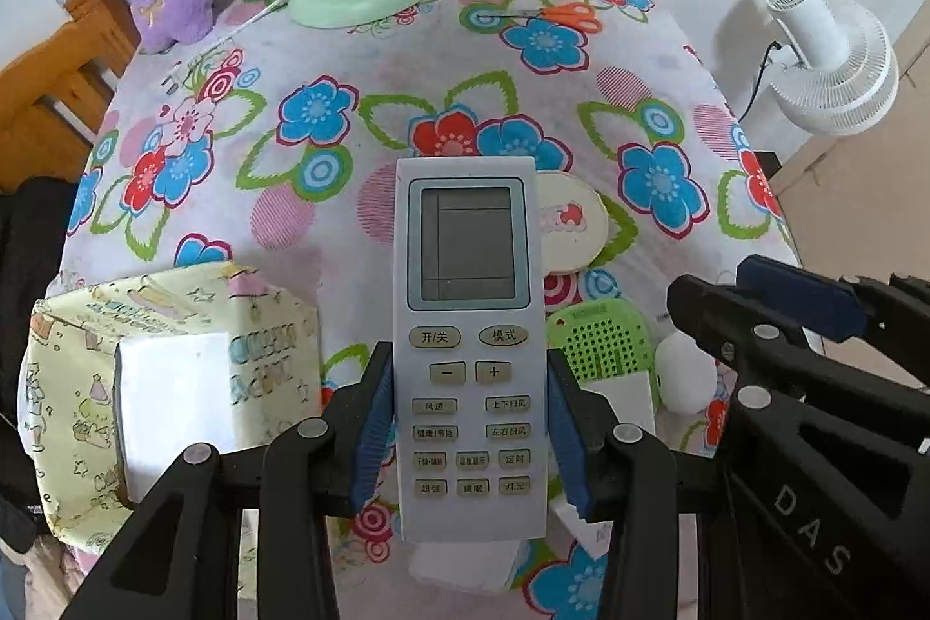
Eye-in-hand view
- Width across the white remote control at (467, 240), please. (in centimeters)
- 4 centimeters
